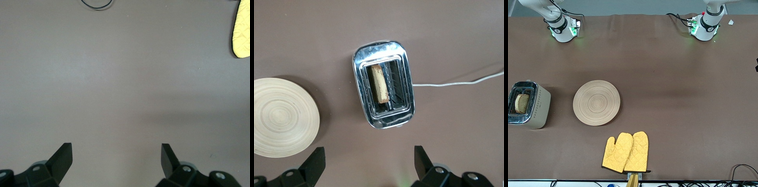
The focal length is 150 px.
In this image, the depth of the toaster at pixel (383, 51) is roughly 402 mm.
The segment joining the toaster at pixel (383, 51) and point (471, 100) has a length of 515 mm.
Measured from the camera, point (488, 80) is 671 mm away.
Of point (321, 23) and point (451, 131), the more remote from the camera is point (451, 131).
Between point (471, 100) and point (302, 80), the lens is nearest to point (302, 80).
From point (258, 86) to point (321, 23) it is 302 mm.
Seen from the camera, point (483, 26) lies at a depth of 614 mm.
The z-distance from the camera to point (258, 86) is 508 mm.
